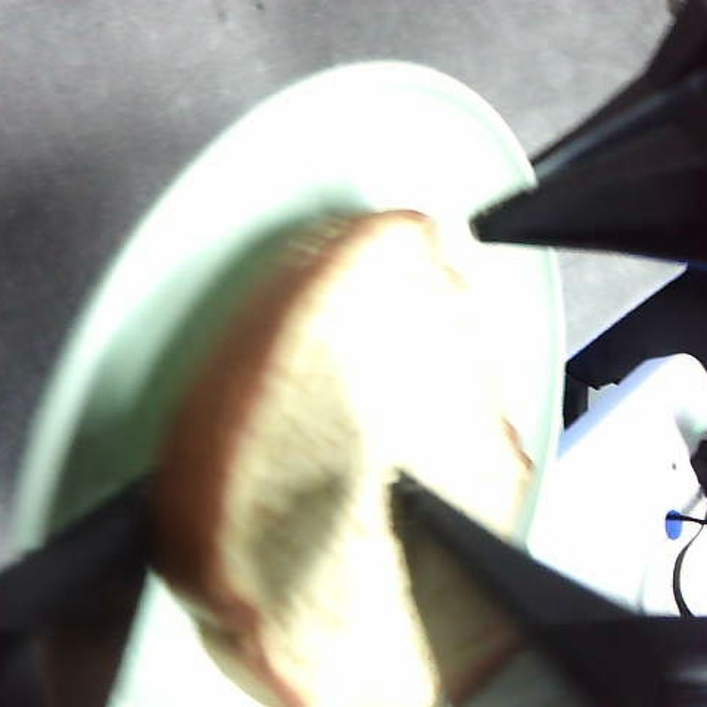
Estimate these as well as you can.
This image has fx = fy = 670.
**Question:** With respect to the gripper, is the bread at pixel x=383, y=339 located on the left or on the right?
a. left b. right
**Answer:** b.

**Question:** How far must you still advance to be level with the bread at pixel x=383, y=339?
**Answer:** 0.008 m.

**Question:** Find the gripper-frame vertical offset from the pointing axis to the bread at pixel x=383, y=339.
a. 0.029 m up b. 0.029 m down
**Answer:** a.

